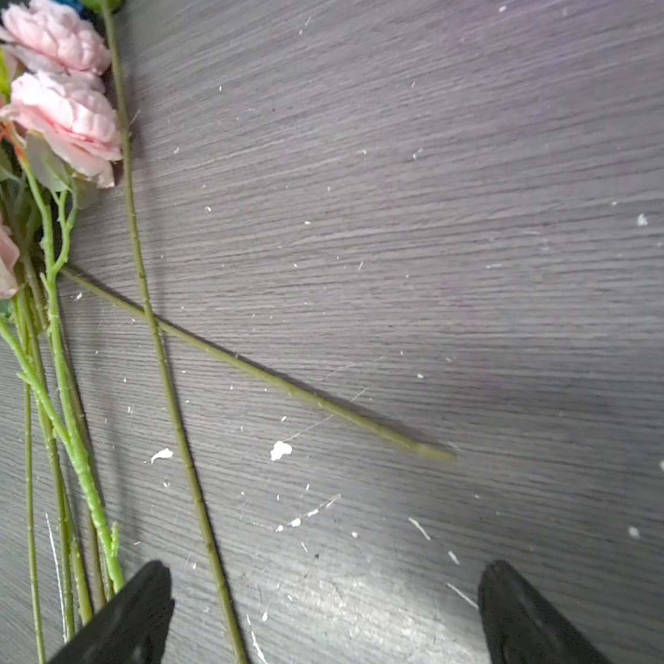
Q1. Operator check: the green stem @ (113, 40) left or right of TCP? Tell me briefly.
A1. The answer is left.

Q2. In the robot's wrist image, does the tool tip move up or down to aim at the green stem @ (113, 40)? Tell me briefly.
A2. Up, in its own frame.

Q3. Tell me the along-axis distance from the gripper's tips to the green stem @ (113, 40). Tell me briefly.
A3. Something like 30 centimetres.

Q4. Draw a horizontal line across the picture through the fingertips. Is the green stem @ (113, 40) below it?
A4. No.

